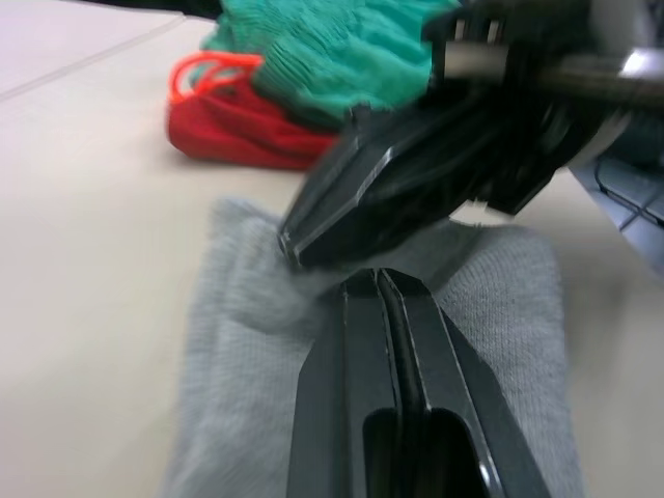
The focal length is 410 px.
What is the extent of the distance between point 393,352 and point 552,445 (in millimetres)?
37

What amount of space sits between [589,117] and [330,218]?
0.077 metres

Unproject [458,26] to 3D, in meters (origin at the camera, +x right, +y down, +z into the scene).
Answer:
(0.033, -0.057, 0.104)

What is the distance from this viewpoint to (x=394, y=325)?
0.234 ft

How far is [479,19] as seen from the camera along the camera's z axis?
0.101 meters

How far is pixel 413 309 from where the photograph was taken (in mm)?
73

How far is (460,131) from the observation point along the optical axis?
10.9 centimetres

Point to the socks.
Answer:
(240, 363)

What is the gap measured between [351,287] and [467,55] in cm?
7.1

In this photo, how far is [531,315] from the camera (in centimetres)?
9.3

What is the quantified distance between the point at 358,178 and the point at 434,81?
4.4cm

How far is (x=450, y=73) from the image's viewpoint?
11.0 centimetres

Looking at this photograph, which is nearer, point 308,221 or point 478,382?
point 478,382

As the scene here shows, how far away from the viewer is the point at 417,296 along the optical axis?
7.7 centimetres

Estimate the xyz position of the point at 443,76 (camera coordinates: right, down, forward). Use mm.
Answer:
(32, -47, 112)

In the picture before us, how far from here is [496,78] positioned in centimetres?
10.7

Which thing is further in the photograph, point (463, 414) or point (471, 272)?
point (471, 272)
